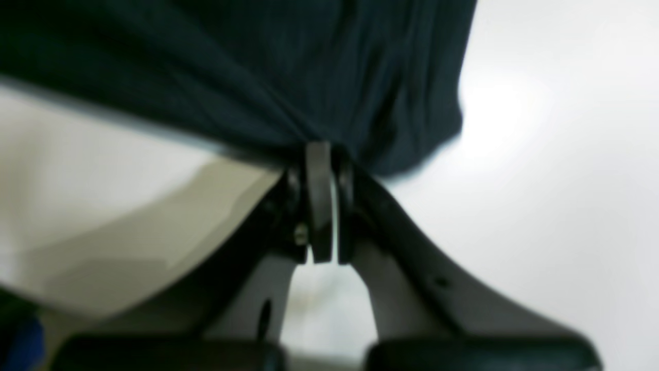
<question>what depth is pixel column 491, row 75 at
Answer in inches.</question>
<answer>Close to 4.9 in.</answer>
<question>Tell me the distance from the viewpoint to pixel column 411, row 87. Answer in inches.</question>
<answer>Estimated at 4.7 in.</answer>
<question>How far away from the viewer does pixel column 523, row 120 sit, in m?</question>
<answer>It's roughly 0.130 m from the lens.</answer>
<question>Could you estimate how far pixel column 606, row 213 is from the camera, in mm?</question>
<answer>Roughly 143 mm from the viewpoint.</answer>
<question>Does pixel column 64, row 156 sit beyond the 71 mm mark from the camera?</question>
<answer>Yes</answer>
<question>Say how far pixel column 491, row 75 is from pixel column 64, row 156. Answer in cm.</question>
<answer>I get 18.4 cm.</answer>
